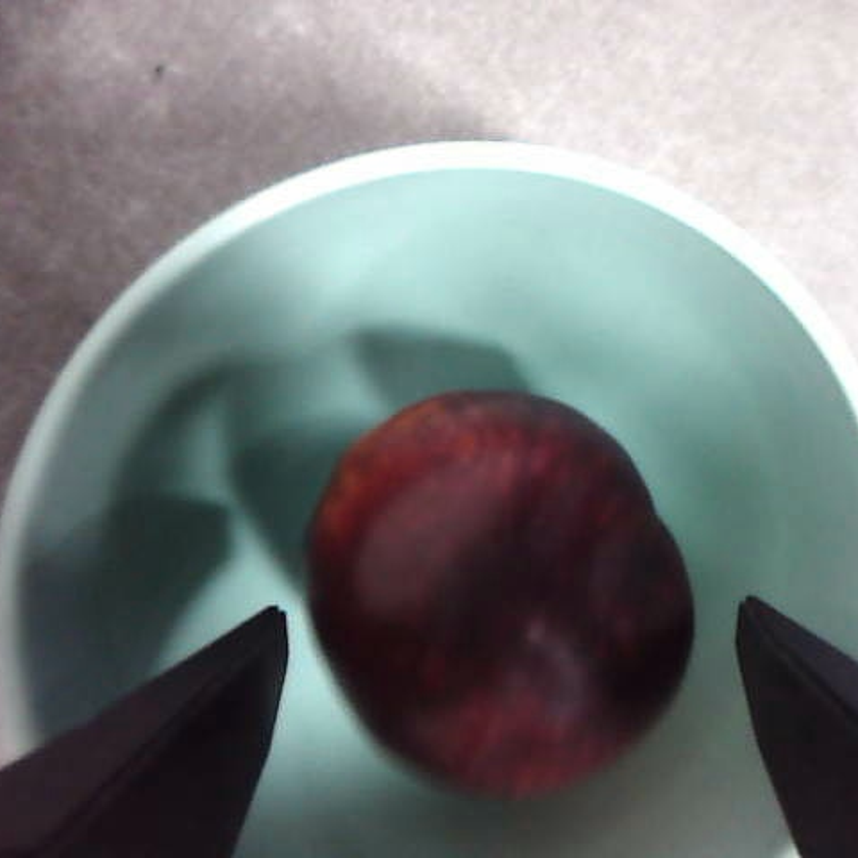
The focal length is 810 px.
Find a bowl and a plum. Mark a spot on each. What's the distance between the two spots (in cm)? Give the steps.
Bowl: pixel (469, 161), depth ≈ 10.5 cm
Plum: pixel (497, 608), depth ≈ 10.4 cm
Offset across the image ≈ 5.8 cm
Depth offset = 10.5 - 10.4 = 0.1 cm
Straight-line distance = √(offset across the image² + depth offset²) = √(5.8² + 0.1²) = 5.8 cm
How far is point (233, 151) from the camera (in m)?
0.152
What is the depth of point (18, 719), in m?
0.097
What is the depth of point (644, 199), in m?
0.110
